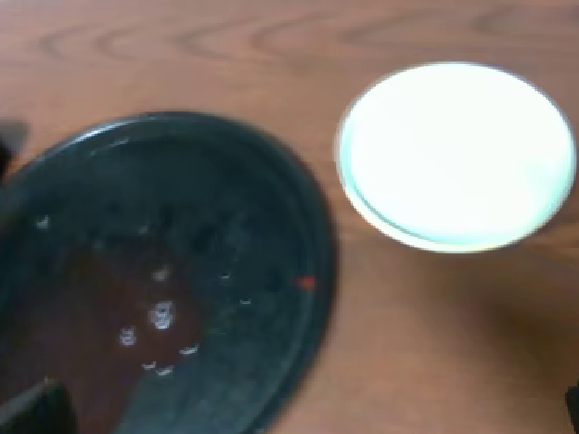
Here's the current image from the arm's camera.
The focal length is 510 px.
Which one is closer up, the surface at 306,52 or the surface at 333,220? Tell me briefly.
The nearer one is the surface at 333,220.
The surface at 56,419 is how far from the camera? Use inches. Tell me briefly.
3.6 inches.
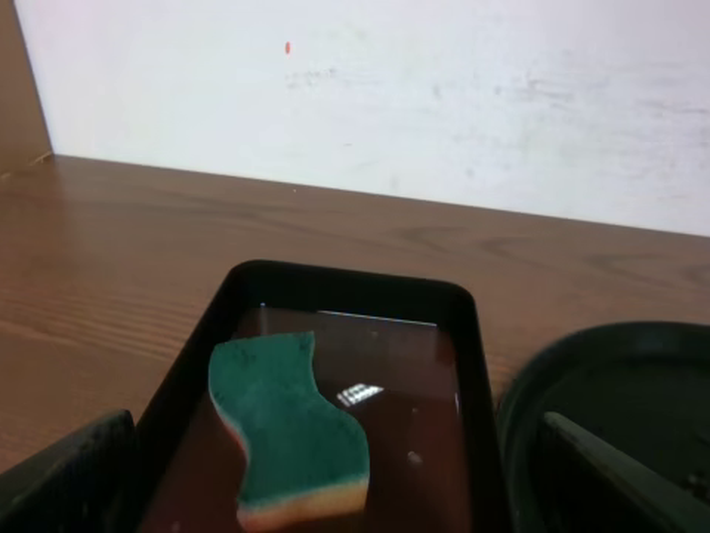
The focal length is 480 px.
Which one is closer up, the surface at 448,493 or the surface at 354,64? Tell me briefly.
The nearer one is the surface at 448,493.
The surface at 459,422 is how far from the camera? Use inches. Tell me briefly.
12.2 inches.
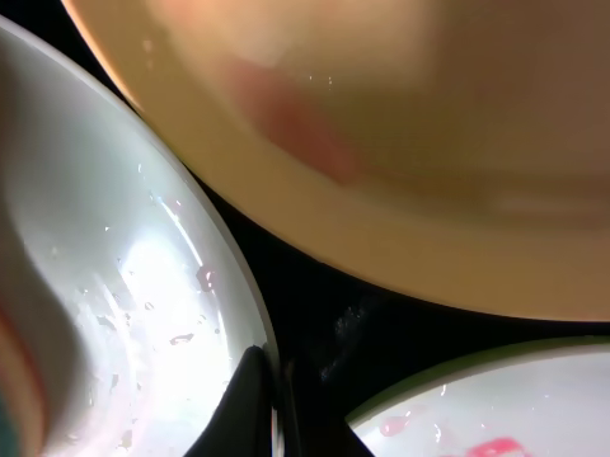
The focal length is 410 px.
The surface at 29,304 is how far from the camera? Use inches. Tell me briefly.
4.2 inches.
